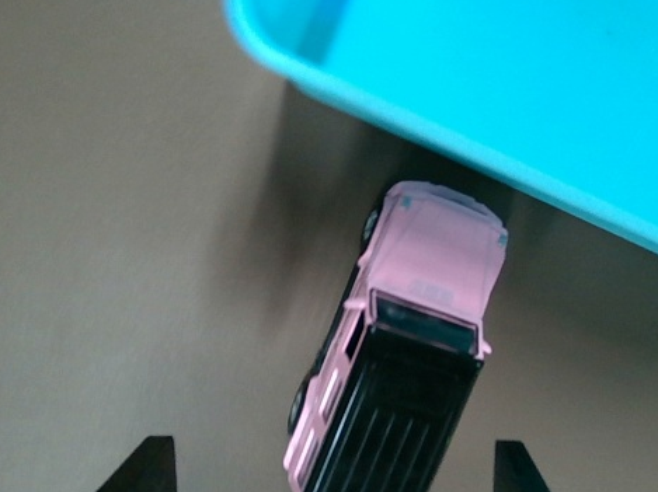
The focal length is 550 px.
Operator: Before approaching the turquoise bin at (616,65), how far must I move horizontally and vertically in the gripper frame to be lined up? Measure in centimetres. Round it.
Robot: 11 centimetres right, 13 centimetres up
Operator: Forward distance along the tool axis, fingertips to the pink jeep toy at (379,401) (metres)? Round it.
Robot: 0.02 metres
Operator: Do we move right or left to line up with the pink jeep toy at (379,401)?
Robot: right
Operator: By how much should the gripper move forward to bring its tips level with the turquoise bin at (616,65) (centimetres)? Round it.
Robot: 8 centimetres
